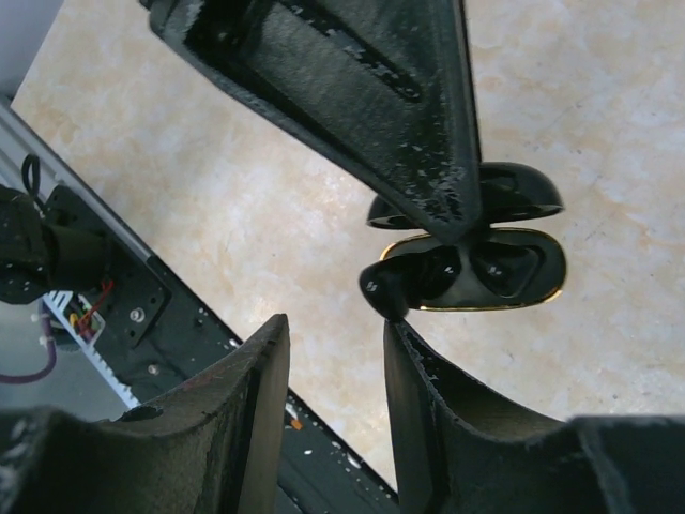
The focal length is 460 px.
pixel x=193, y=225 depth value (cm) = 44.0
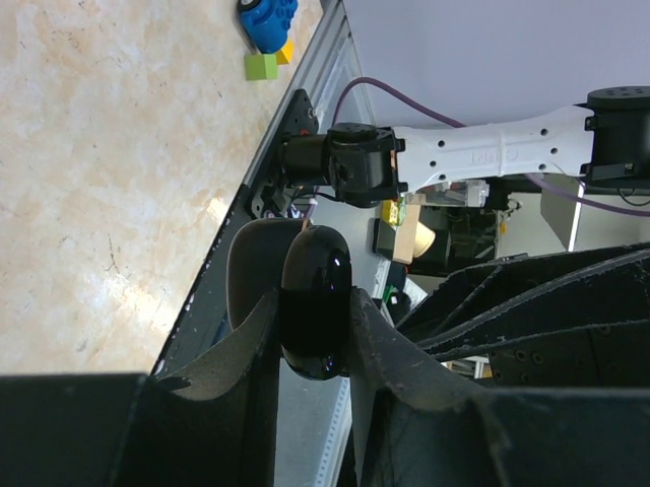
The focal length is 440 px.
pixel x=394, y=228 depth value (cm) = 101.2
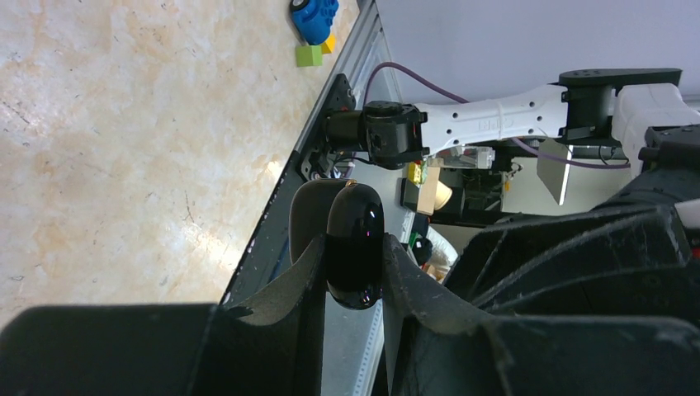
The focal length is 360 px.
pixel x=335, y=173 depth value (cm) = 58.9
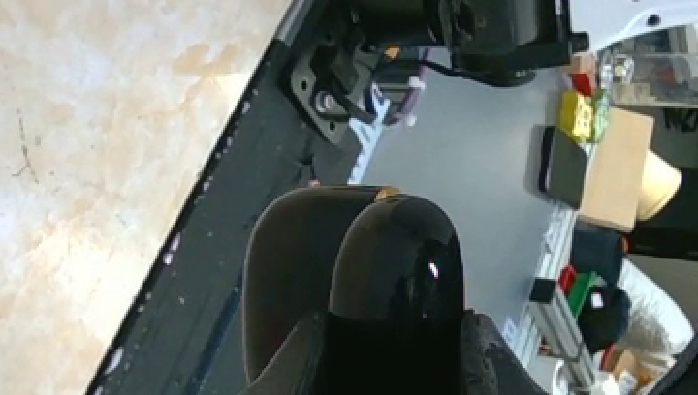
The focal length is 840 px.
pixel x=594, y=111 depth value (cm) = 101.1
